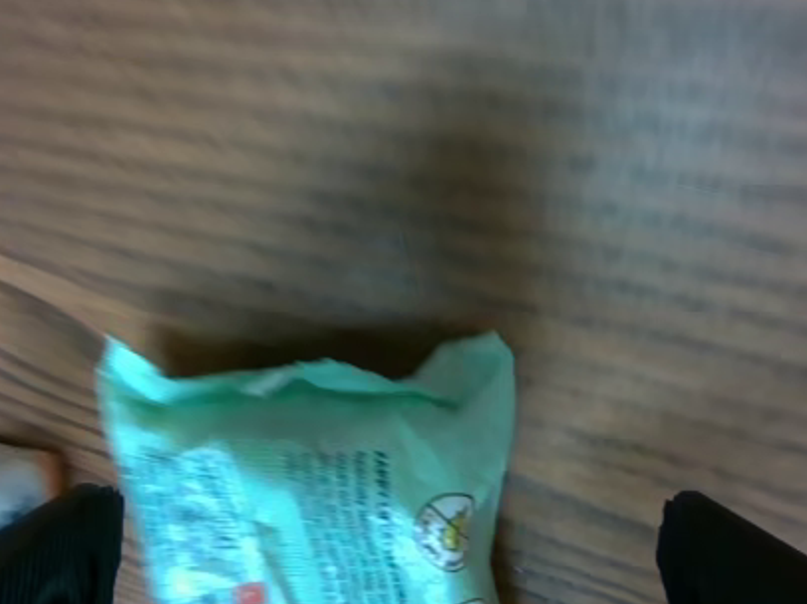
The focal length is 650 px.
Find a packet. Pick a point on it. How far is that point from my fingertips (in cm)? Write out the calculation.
Where the fingertips would meet: pixel (392, 522), depth ≈ 9.5 cm
Packet: pixel (313, 469), depth ≈ 10.6 cm
Ahead = object depth − fingertip depth = 10.6 − 9.5 = 1.1 cm
Right of the fingertips ≈ -1.3 cm
Down from the fingertips ≈ -0.5 cm
Distance = √(ahead² + right² + down²) = √(1.1² + (-1.3)² + (-0.5)²) = 1.8 cm
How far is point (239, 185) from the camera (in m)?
0.133
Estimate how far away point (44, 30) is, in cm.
13.5
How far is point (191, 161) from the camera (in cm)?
13.4
